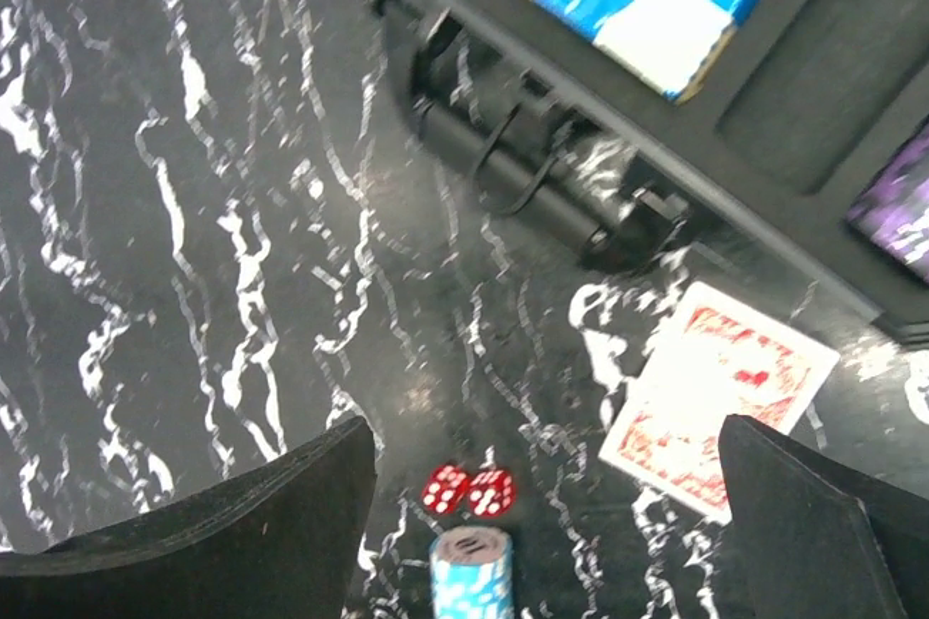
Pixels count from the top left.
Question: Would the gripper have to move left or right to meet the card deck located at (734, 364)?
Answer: Confirmed: right.

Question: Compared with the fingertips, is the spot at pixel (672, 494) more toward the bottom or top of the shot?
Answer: The spot at pixel (672, 494) is nearer the bottom of the shot than the fingertips.

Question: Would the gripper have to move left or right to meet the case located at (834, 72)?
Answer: Confirmed: right.

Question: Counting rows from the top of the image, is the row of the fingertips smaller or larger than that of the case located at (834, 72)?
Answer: The row number is larger for the fingertips.

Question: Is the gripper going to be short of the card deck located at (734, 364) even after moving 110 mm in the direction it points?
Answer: No.

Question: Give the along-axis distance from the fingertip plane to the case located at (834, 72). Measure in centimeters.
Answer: Approximately 12.5 cm.

